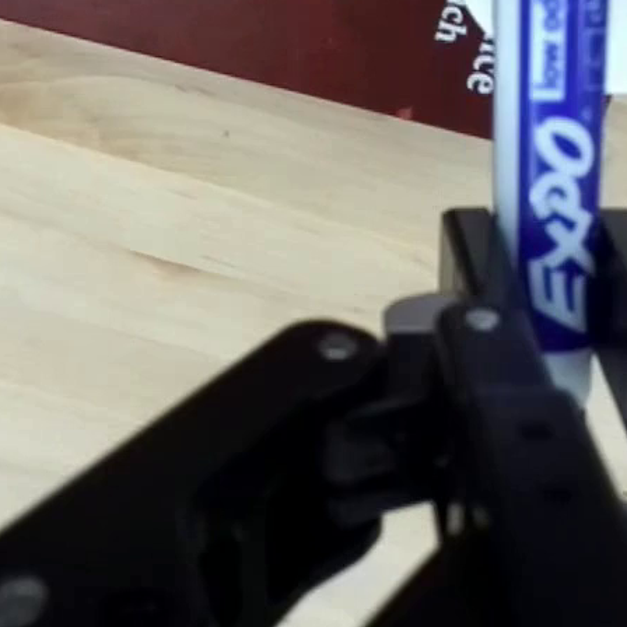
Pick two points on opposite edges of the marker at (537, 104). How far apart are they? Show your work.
Physical size ~ 1.6 cm
Edges: (494, 104), (603, 105)
Size in pixels = sqrt((603 - 494)**2 + (105 - 104)**2) = 109 px
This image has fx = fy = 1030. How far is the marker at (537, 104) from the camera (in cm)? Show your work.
Distance from the camera = focal length * physical size / size in pixels = 1030 * 1.6 / 109 = 15.1 cm
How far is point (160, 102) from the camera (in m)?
0.411
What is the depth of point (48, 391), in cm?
47.8
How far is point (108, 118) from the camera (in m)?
0.414
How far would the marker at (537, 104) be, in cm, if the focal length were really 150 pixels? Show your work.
Distance from the camera = focal length * physical size / size in pixels = 150 * 1.6 / 109 = 2.2 cm
